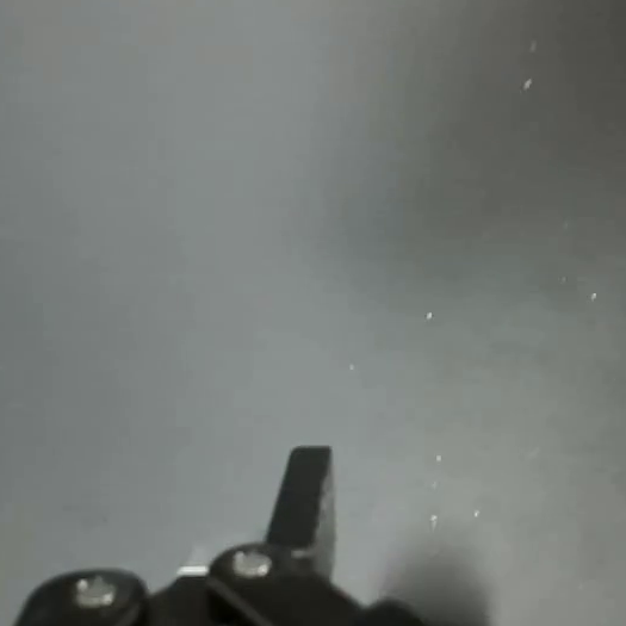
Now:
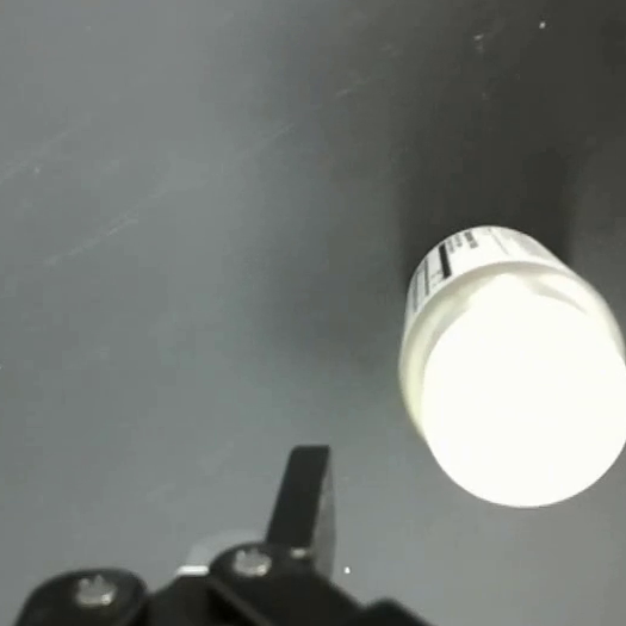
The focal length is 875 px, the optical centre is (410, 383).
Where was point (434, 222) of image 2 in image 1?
hidden
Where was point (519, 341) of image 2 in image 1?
out of view
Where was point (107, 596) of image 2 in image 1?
on the gripper
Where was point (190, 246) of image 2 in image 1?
out of view
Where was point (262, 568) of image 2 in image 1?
on the gripper
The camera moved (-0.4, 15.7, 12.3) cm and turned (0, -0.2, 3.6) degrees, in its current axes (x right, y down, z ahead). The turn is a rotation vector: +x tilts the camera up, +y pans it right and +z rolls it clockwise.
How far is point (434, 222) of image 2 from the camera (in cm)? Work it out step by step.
In image 1: hidden, so can't triangulate
Depth: about 26.5 cm
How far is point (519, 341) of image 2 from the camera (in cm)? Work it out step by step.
In image 1: out of view, so can't triangulate
Depth: about 17.0 cm
